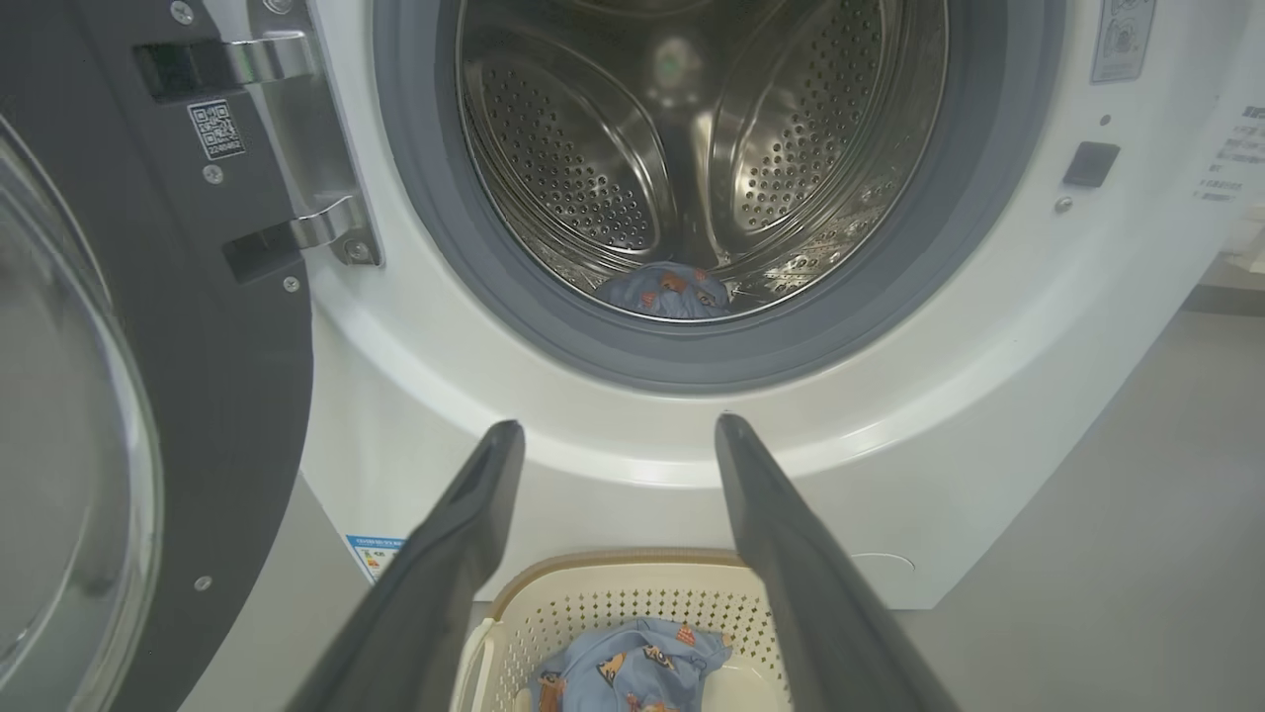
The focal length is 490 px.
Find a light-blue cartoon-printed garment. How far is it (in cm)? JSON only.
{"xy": [634, 668], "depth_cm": 38.1}
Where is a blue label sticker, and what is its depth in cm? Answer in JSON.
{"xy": [371, 555], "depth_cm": 42.1}
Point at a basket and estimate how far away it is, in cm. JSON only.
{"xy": [577, 594], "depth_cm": 41.2}
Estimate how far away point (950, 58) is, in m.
0.230
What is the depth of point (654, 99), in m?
0.495
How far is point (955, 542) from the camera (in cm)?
40.7
